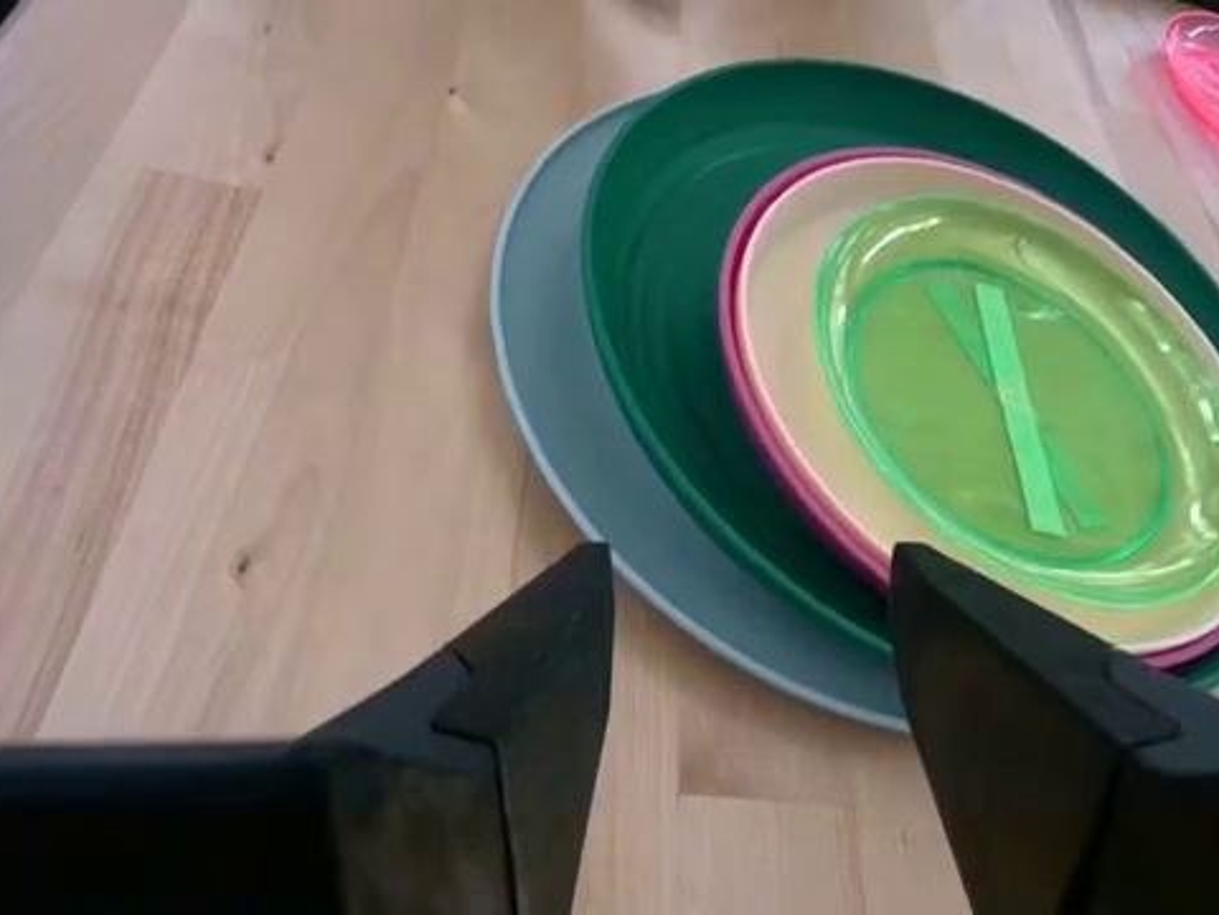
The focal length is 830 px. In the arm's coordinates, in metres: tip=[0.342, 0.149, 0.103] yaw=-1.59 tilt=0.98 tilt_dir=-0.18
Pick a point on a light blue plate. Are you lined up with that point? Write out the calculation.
Light blue plate: pixel (783, 646)
Going straight down, the gripper lands at: (610, 791)
Error right in the image ≈ 0.040 m
Error up in the image ≈ 0.034 m
Image right, in the arm's axes = (cos(yaw), sin(yaw)) = (cos(-1.59), sin(-1.59)) = (-0.019, -1.000)
Image up, in the arm's axes = (-sin(yaw), cos(yaw)) = (1.000, -0.019)
Move = error right × image right + error up × image up = 0.040 × (-0.019, -1.000) + 0.034 × (1.000, -0.019) = (0.033, -0.041) m
Goal = tip + move = (0.342, 0.149) + (0.033, -0.041) = (0.375, 0.108) m
Length of the move = √(0.033² + (-0.041)²) = 0.053 m
Lined up (within 0.02 m)? 0.053 ≥ 0.02, so no
